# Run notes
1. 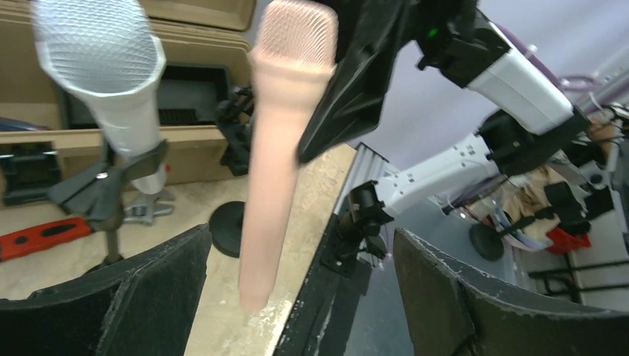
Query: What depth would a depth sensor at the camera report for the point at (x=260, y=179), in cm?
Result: 20.7
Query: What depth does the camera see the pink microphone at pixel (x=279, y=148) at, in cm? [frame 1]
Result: 19.6
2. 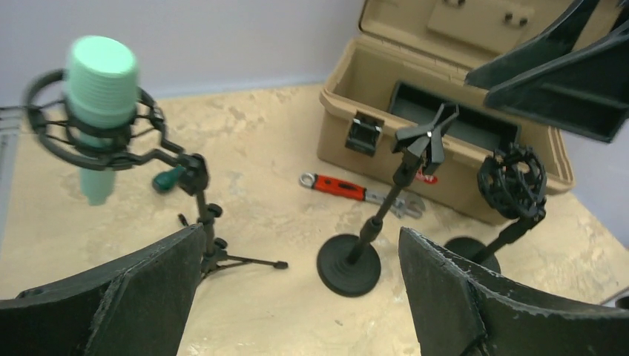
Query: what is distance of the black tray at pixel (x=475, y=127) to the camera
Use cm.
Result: 70.2
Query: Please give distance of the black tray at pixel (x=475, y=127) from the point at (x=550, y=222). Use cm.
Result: 26.4
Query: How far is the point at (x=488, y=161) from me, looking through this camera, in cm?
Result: 45.6
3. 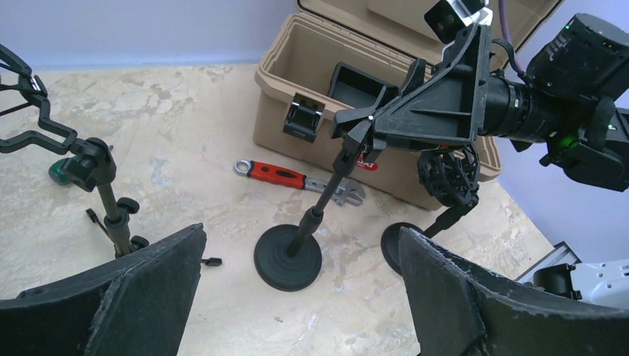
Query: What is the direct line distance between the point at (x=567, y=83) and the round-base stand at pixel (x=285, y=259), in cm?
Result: 40.7
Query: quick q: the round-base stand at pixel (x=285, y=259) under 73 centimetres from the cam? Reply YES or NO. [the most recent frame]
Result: YES.
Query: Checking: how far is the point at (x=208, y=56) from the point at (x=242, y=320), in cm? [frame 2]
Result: 54.6
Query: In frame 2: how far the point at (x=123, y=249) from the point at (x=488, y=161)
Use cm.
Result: 56.4
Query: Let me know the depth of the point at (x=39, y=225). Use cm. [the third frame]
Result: 42.4
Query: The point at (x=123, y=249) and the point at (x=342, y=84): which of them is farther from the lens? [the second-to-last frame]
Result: point at (x=342, y=84)
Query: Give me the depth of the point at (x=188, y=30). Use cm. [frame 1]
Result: 56.1
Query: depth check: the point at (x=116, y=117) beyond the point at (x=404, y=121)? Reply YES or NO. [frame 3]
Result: YES.
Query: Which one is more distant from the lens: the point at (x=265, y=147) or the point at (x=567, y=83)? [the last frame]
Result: point at (x=265, y=147)
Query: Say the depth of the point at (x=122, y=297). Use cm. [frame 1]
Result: 7.8
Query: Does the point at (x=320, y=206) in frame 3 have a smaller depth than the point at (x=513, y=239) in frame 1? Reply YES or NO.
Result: YES.
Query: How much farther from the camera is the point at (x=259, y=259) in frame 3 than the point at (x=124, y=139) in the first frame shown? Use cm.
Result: 28.0
